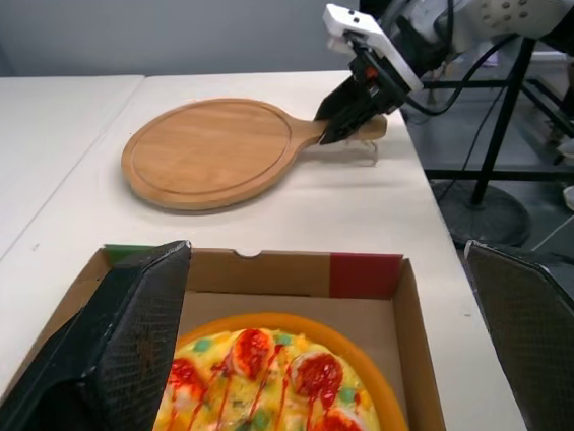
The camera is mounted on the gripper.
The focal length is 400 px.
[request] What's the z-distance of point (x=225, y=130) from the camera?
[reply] 47.0 cm
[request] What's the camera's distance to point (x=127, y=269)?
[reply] 7.7 cm
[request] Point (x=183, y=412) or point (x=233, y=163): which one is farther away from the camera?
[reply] point (x=233, y=163)
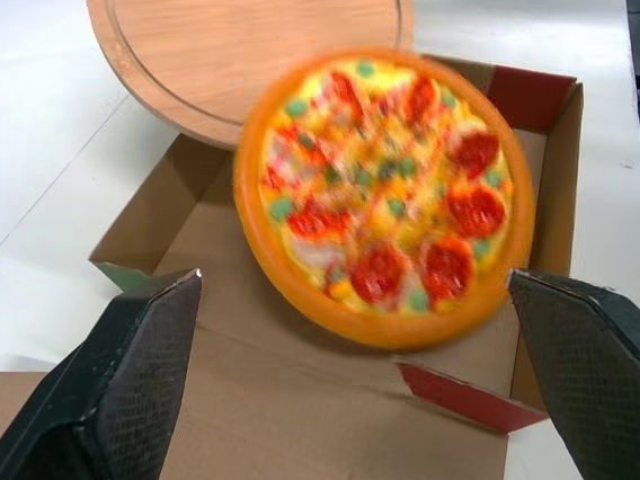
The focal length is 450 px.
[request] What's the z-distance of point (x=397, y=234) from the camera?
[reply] 22.2 cm
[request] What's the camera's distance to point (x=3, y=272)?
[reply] 27.9 cm
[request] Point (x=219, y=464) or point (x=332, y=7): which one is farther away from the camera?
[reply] point (x=332, y=7)
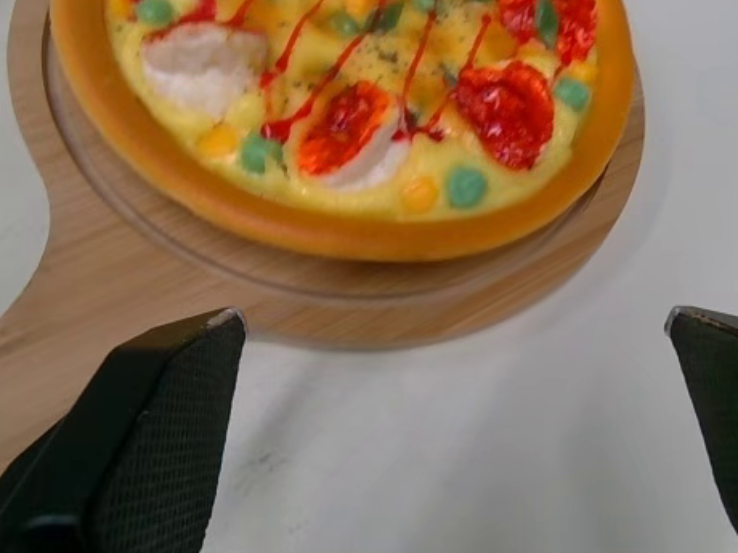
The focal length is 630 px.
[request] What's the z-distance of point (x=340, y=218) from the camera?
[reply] 14.5 cm
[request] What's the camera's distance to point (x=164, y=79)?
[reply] 14.8 cm
